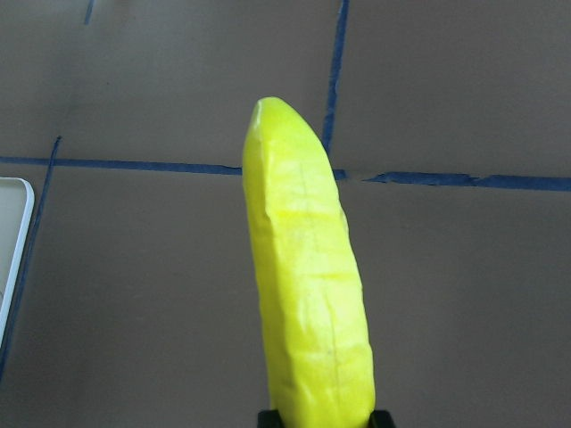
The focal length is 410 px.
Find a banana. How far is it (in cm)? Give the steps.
Pixel: (314, 321)
Edges: (255, 270), (354, 258)
Size in pixels = √((354 − 255)² + (270 − 258)²) = 100 px
Real size ≈ 3.4 cm
Distance from the camera = focal length × real size ÷ size in pixels = 410 × 3.4 ÷ 100 = 13.9 cm
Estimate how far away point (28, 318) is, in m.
0.523
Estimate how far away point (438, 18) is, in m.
0.359
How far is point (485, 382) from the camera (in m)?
0.292
